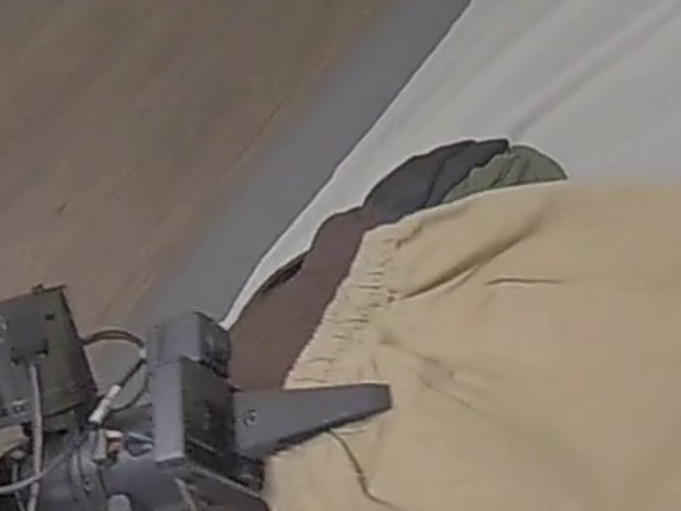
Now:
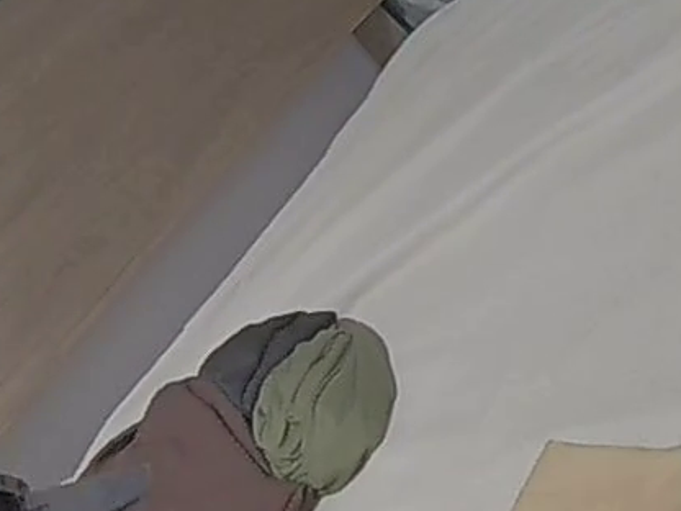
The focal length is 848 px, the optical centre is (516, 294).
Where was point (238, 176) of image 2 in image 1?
[381, 26]
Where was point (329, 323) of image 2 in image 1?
[502, 149]
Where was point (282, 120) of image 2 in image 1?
out of view
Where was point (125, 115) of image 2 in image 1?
out of view
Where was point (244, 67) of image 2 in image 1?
out of view
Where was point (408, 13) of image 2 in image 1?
out of view
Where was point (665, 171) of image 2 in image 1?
out of view
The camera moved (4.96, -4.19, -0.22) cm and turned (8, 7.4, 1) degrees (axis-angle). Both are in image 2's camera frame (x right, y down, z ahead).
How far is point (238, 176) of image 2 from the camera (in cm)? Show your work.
Same point in image 1: (381, 26)
Lens distortion: too large to triangulate
Depth by eye ≈ 120.8 cm
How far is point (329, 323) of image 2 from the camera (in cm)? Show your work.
Same point in image 1: (502, 149)
Lens distortion: small
Without the rotation = (502, 149) rotated by (-8, -7.4, -1) degrees = (391, 269)
Parallax in x = 391 - 329 = 62 px
Pixels from centre = 391 - 516 = -125 px
Depth = (focal length * move right - pixels from centre * move ahead) / parallax = (848 * 4.96 - (-125) * (-0.22)) / 62 = (4206.08 - 27.5) / 62 = 4178.58 / 62 = 67.4 cm
